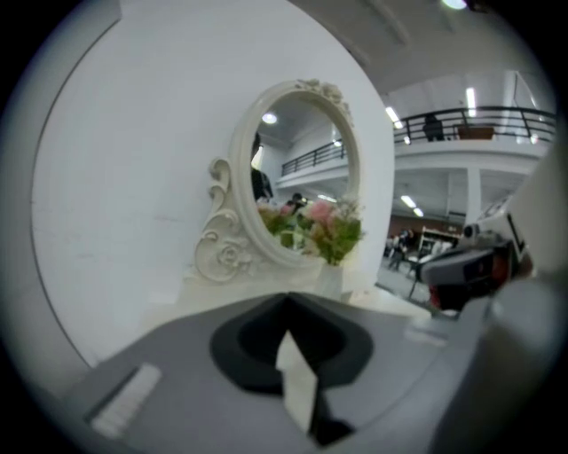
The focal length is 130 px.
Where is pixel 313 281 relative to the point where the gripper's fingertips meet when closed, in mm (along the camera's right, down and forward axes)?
(100, 147, 359)

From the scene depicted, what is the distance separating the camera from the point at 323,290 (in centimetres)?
27.7

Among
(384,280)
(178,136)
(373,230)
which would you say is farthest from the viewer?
(384,280)

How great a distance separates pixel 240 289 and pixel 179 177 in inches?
12.67

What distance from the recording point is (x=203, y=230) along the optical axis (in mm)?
285

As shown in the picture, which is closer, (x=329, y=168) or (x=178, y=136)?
(x=178, y=136)

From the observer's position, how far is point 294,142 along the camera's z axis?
387 millimetres

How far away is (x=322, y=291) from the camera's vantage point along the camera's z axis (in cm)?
27.7

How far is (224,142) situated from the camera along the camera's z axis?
28.6 centimetres

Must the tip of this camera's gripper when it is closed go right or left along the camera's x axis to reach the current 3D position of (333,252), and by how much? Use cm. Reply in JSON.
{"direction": "right", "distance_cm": 9.4}

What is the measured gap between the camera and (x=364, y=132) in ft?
1.728

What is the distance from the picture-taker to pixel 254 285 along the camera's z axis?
0.365m

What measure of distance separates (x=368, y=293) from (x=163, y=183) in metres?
0.799

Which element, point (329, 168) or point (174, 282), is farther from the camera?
point (329, 168)

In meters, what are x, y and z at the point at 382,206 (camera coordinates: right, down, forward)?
(0.616, -0.133, 0.724)

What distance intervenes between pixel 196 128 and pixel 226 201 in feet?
0.679

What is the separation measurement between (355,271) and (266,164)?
610 mm

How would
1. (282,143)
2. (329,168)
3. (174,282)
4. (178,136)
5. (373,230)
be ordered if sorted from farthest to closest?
1. (373,230)
2. (329,168)
3. (282,143)
4. (174,282)
5. (178,136)

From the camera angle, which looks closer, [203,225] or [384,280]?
[203,225]

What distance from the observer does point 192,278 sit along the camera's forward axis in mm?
284

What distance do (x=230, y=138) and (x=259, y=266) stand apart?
13.90 inches

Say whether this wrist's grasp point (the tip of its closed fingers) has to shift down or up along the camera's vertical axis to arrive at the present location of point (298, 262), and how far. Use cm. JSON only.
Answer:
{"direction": "down", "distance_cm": 5.7}

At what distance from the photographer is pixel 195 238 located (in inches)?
11.82

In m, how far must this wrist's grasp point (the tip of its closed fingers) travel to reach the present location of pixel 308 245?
0.162

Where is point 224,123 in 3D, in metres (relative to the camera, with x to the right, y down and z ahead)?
(-0.152, -0.267, 0.276)

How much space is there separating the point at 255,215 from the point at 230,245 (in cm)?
9.6

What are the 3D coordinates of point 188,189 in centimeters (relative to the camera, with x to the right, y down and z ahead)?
(-22.9, -9.1, 27.4)
